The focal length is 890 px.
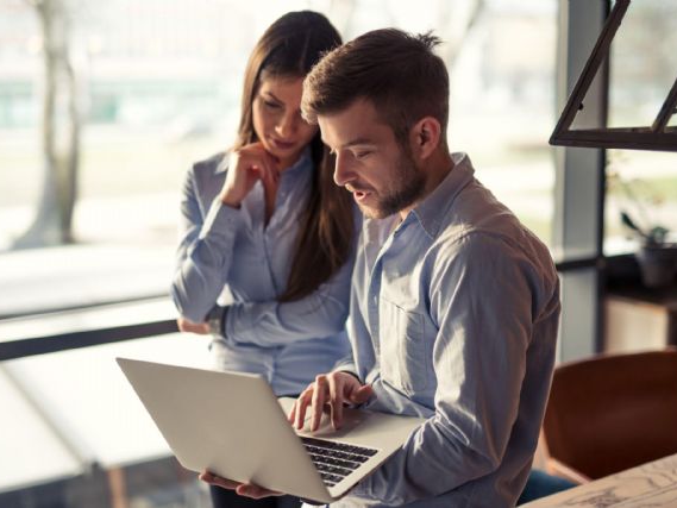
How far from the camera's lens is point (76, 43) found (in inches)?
123

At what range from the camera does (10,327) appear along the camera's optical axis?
2898mm

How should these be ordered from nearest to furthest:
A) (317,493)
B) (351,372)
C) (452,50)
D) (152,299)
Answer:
1. (317,493)
2. (351,372)
3. (152,299)
4. (452,50)

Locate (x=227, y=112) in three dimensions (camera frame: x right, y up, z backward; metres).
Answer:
(-0.43, 0.55, -3.45)

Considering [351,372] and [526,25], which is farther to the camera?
[526,25]

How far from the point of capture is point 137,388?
4.65 feet

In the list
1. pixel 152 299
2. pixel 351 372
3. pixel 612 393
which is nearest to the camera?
pixel 351 372

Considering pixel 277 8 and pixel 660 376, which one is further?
pixel 277 8

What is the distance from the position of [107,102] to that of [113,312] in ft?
2.50

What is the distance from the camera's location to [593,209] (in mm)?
4086

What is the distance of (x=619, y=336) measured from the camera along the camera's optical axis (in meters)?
4.16

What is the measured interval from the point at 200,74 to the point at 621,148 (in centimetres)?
225

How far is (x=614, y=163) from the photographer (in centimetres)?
421

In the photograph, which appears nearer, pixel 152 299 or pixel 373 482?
pixel 373 482

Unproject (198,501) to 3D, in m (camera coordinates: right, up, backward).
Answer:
(-0.55, -0.97, -3.50)

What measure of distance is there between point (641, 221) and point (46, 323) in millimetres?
2915

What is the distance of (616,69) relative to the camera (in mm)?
4279

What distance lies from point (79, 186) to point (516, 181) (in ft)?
6.61

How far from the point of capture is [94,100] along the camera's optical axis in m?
3.20

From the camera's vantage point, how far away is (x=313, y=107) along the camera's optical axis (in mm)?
1466

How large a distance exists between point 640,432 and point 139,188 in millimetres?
1935

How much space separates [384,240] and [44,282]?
1.86 metres

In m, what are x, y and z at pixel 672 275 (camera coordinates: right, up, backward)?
(1.57, -0.10, -4.20)
